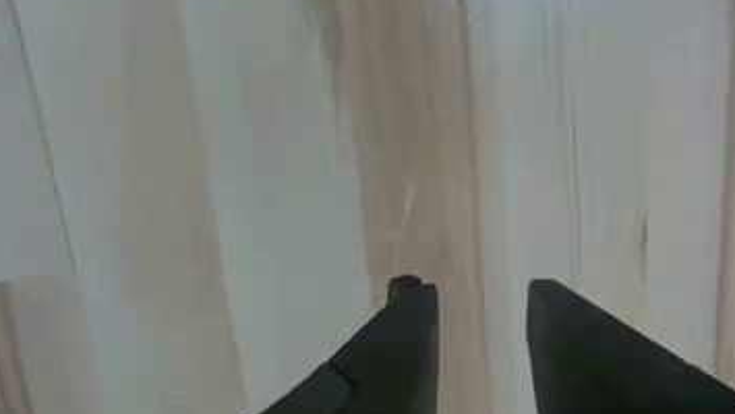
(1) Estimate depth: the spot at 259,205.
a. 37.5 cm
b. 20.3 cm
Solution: b. 20.3 cm
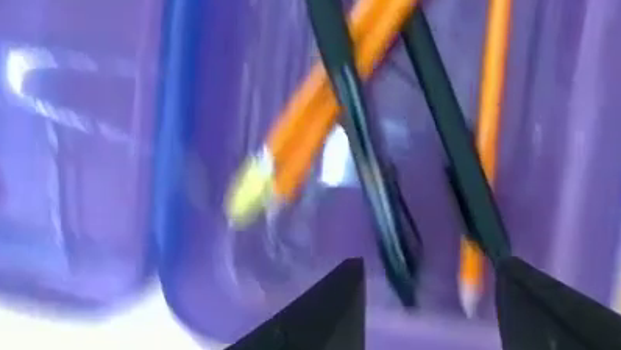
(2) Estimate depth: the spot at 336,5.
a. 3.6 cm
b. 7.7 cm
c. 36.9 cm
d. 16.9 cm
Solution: d. 16.9 cm
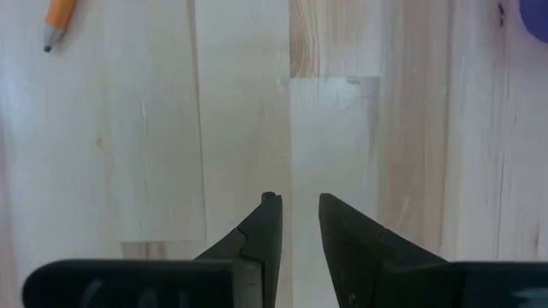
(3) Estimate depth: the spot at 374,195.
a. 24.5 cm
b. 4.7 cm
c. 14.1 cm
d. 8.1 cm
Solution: c. 14.1 cm
